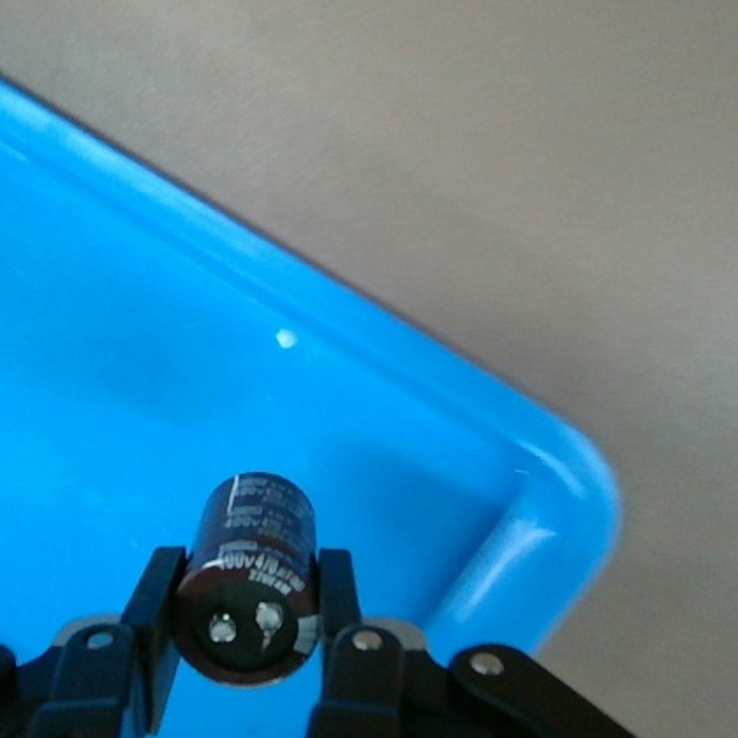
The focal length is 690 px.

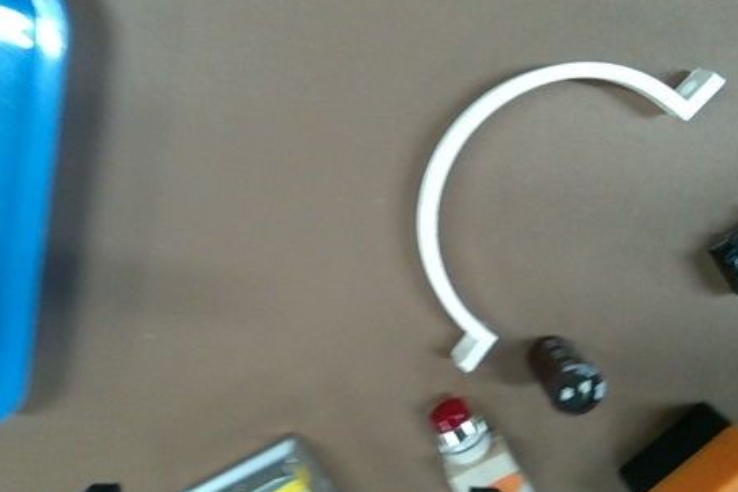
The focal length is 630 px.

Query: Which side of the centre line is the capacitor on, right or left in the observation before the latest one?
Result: left
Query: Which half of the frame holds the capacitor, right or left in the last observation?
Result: right
